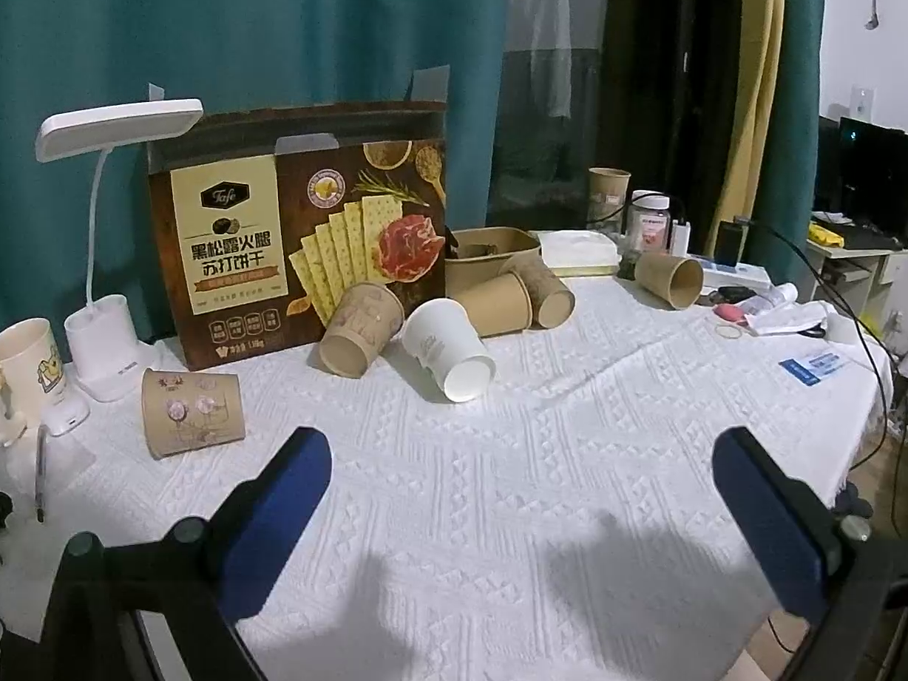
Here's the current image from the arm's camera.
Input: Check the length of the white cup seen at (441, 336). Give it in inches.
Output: 4.0
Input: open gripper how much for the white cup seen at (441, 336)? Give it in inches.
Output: 2.3
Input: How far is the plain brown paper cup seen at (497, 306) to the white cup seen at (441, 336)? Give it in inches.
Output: 4.2
